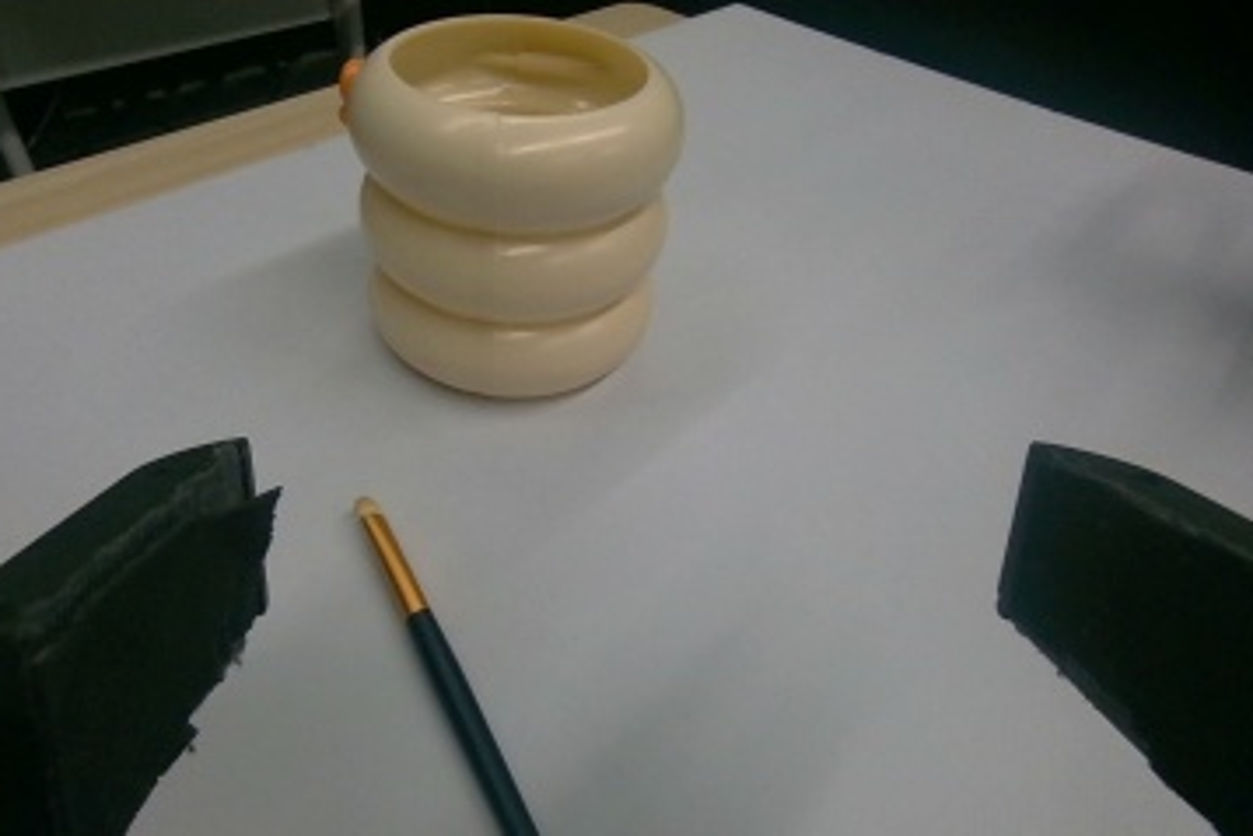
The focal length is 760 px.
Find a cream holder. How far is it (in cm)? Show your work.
Position in the image: (544, 267)
Opposite edges: (362, 206), (663, 206)
Size in the image = 663 - 362 = 301 px
True size ~ 9.5 cm
Distance from the camera = focal length * true size / size in the image = 760 * 9.5 / 301 = 24.0 cm
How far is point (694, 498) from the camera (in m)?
0.246
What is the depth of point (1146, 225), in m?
0.398
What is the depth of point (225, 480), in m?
0.079
